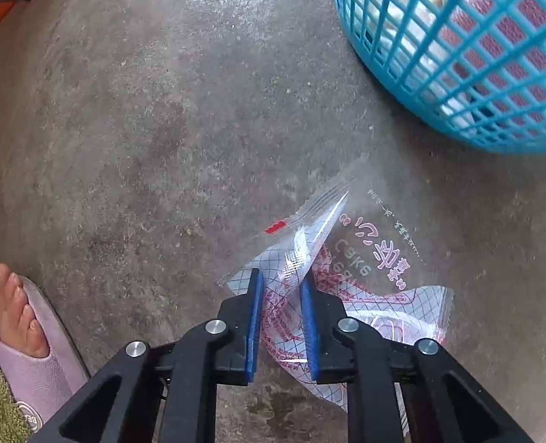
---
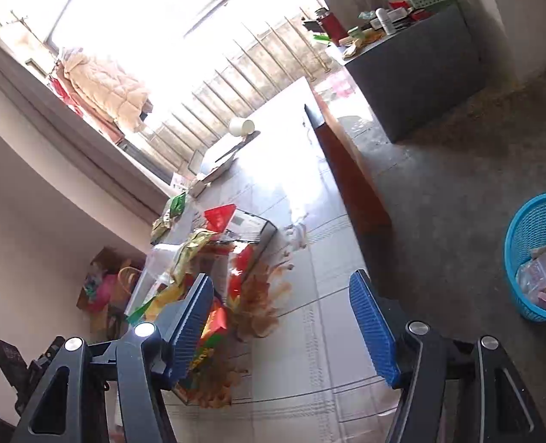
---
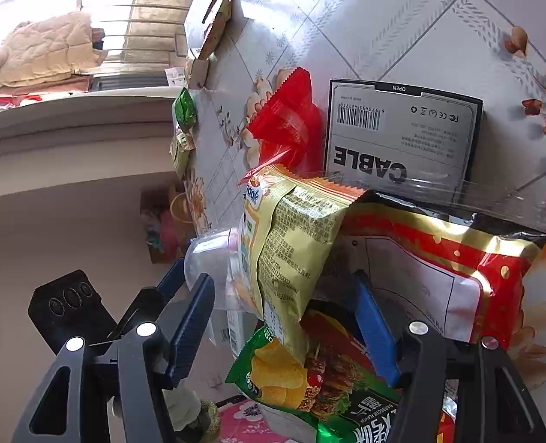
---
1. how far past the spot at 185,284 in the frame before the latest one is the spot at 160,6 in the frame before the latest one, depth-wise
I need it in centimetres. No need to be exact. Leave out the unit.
115
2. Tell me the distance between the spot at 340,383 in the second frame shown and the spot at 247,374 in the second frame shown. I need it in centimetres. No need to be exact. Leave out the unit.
12
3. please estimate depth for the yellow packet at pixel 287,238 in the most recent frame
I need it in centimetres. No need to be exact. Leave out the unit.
12
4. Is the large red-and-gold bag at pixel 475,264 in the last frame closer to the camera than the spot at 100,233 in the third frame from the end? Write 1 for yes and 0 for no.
1
